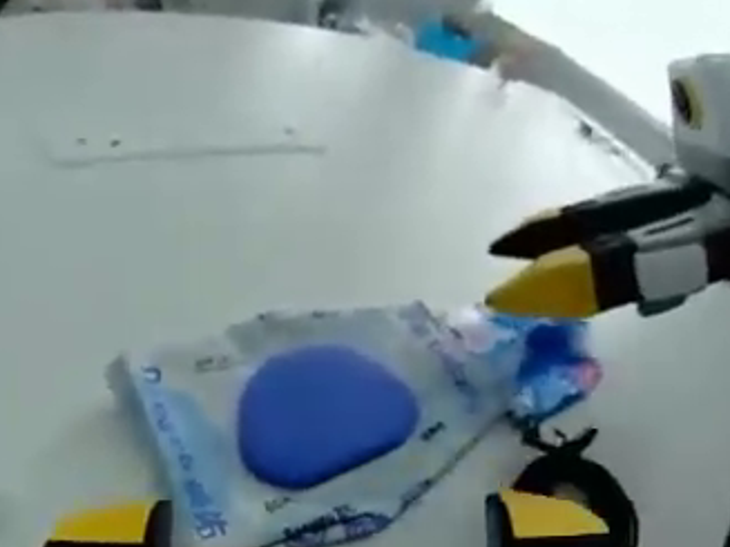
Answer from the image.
Does the camera see point (467, 72) from a shorter distance than point (655, 271)? (yes/no) Answer: No
For this image, determine the depth of point (514, 10). I need it in mm. Answer: 2384 mm
Is point (527, 411) nearer to the point the photo was taken from than point (425, 215)? (yes/no) Answer: Yes
